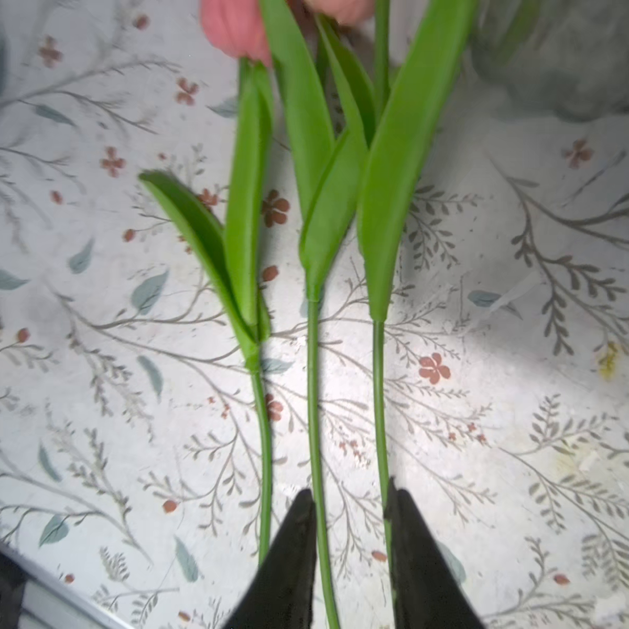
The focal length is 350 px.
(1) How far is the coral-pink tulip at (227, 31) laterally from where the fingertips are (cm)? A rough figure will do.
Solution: left: 5 cm
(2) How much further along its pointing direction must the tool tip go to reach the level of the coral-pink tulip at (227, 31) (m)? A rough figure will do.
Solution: about 0.10 m
